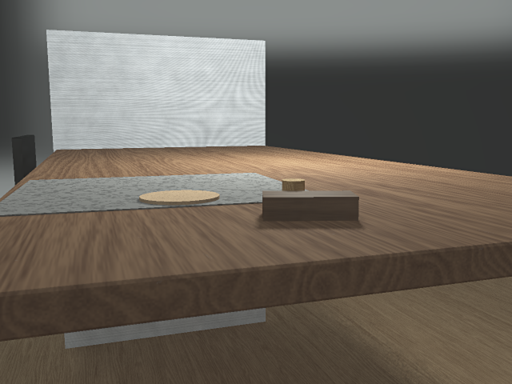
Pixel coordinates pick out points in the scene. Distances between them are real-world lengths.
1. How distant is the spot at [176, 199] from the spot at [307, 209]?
172 millimetres
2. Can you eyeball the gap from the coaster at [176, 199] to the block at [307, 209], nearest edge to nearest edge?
85 millimetres
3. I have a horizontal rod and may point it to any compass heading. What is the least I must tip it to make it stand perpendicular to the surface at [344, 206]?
0 deg
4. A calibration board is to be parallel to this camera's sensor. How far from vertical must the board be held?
8 deg
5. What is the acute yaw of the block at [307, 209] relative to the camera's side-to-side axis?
0 deg
